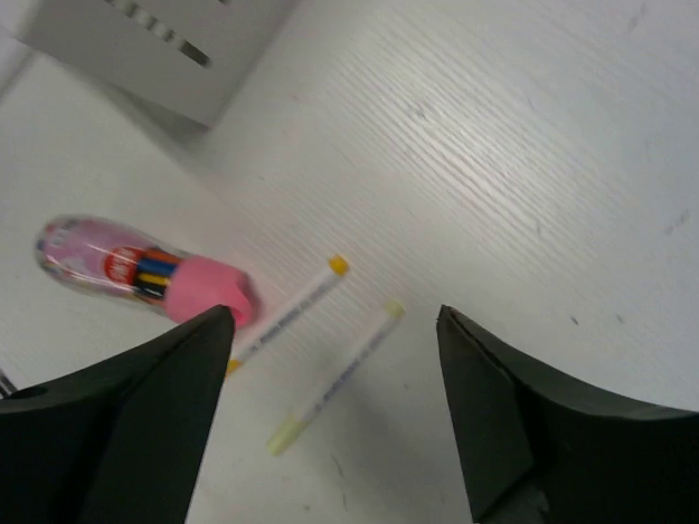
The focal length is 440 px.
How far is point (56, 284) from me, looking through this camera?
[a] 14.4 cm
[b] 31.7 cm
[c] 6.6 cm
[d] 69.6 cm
[b]
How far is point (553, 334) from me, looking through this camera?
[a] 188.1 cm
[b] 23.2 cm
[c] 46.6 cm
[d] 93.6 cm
[b]
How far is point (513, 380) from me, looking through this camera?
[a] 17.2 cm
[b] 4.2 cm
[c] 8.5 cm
[c]
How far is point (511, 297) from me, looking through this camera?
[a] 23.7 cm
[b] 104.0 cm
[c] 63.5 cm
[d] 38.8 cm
[a]
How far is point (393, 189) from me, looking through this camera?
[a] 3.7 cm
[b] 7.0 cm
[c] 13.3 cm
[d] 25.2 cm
[d]
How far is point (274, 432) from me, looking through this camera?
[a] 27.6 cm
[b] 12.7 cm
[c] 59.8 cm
[a]
